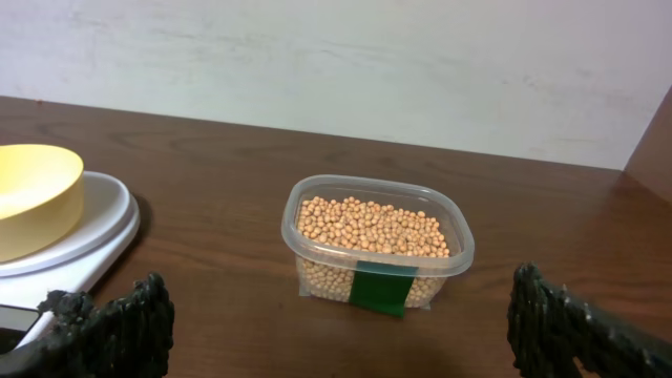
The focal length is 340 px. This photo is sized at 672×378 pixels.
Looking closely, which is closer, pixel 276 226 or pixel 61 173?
pixel 61 173

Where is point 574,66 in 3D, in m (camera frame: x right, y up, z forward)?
(0.411, 0.205, 0.573)

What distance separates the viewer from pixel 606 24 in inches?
21.33

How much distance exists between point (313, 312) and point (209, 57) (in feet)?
1.491

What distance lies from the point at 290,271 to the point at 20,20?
59.1 centimetres

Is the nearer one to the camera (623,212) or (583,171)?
(623,212)

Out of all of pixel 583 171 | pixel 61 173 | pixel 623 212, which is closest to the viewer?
pixel 61 173

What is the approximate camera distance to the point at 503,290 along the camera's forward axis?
340mm

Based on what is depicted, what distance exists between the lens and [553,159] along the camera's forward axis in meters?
0.658

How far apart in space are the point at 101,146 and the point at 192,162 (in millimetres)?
144

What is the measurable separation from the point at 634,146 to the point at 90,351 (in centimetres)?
86.1

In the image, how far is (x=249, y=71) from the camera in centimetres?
57.0

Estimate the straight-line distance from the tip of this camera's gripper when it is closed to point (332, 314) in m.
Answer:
0.209

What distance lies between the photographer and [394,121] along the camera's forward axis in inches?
24.37

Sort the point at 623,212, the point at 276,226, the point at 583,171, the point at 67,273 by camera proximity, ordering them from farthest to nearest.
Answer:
the point at 583,171, the point at 623,212, the point at 276,226, the point at 67,273

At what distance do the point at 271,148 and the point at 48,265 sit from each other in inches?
13.24

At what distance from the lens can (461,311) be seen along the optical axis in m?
0.312

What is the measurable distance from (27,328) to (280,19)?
0.483 m

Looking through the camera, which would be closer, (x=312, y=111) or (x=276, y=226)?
(x=276, y=226)

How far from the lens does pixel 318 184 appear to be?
33.7 cm

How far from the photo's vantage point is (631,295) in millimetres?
362

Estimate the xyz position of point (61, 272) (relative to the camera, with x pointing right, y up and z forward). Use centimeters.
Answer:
(-21.0, -6.6, 26.0)

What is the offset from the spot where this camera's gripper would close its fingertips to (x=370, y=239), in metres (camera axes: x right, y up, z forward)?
(0.032, -0.010, 0.197)

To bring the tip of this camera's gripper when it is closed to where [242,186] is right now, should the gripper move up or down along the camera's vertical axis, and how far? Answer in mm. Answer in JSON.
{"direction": "up", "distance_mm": 36}

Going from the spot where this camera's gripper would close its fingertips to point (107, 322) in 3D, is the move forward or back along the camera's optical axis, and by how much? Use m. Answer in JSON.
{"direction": "back", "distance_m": 0.020}

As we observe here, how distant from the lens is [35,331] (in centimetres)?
22.8

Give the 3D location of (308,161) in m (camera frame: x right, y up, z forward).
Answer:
(-0.038, 0.040, 0.525)
